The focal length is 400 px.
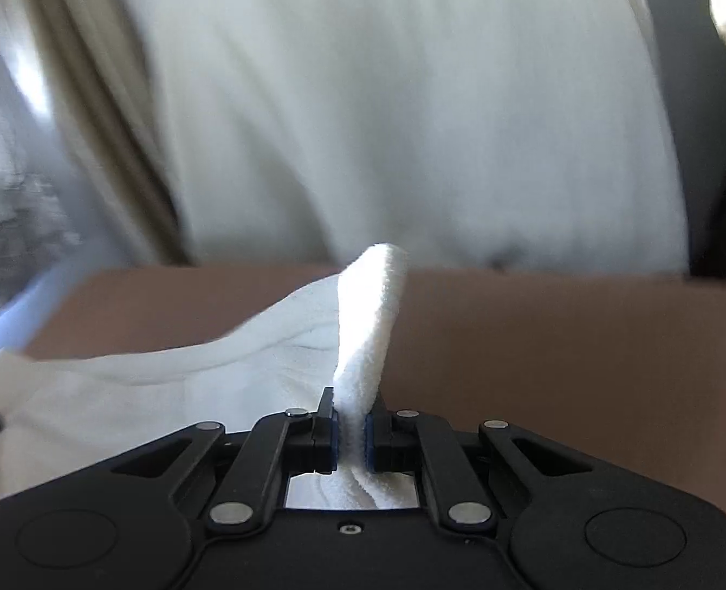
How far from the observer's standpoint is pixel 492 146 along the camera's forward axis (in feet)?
1.426

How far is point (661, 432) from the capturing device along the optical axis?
142mm

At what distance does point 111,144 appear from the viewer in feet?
2.756

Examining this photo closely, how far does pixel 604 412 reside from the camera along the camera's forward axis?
0.163 m

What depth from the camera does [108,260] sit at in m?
1.007

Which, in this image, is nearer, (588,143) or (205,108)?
(588,143)

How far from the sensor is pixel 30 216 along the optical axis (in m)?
0.766

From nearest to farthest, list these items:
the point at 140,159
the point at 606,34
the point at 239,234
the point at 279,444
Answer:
the point at 279,444
the point at 606,34
the point at 239,234
the point at 140,159

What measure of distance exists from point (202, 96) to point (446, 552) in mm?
690

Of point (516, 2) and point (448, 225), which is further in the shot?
point (448, 225)

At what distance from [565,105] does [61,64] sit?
41.80 inches

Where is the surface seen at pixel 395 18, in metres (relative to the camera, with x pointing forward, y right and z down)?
(0.381, 0.039, -0.312)

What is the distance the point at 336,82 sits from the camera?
43.4 centimetres

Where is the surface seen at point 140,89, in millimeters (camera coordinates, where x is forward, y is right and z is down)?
(873, -593, -554)

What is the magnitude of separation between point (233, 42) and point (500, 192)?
41.6cm

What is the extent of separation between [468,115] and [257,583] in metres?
0.475

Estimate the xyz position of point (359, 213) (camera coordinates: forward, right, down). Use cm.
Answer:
(51.1, -0.4, -10.3)

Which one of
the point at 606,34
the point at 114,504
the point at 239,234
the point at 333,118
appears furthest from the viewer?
the point at 239,234

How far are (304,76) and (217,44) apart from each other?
0.574ft

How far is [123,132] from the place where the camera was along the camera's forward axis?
0.881 m

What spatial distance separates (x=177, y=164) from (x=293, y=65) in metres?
0.338

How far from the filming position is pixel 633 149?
0.377 m

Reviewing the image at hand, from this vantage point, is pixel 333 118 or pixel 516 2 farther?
pixel 333 118
